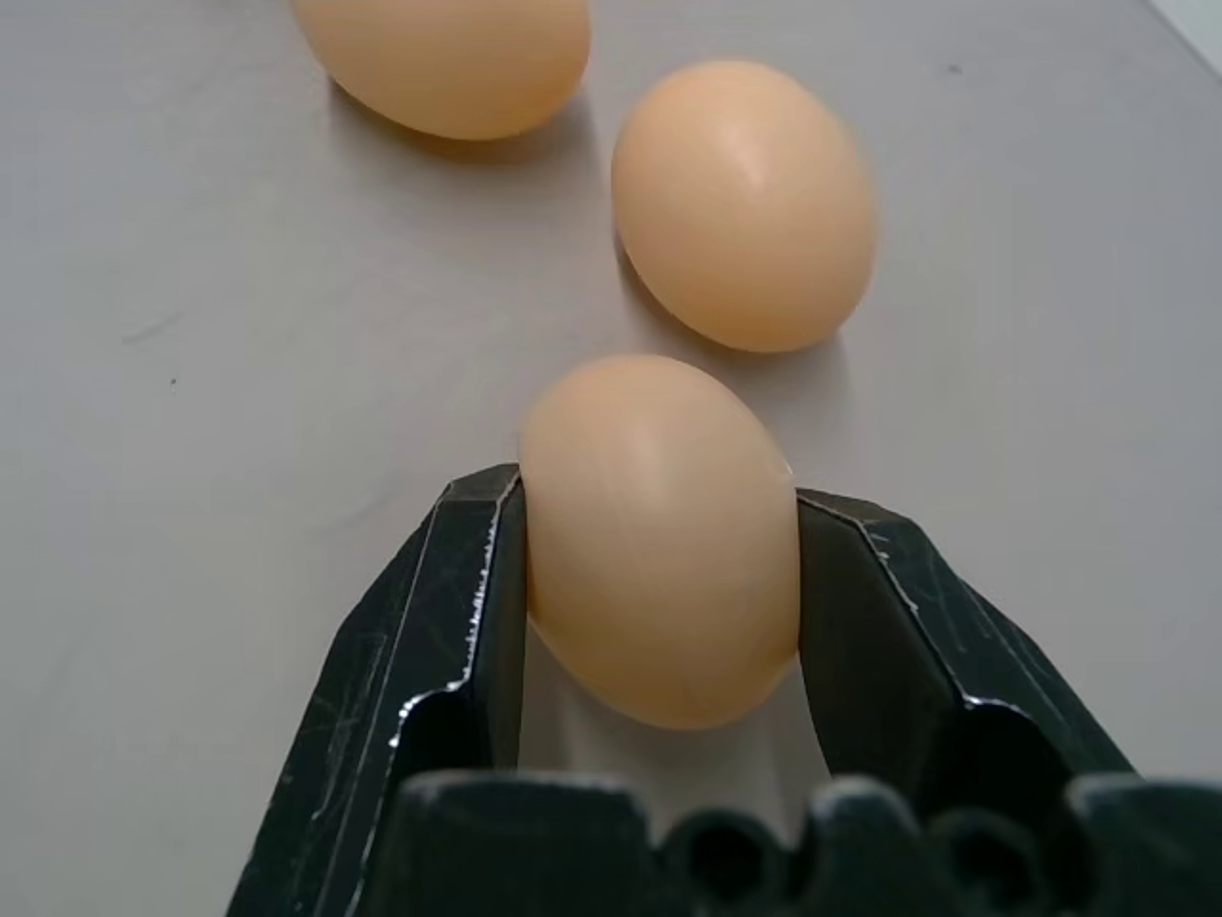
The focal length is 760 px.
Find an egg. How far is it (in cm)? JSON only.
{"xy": [739, 182], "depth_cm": 10.1}
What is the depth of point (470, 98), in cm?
10.9
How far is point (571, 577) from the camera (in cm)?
8.4
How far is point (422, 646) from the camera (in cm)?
6.2
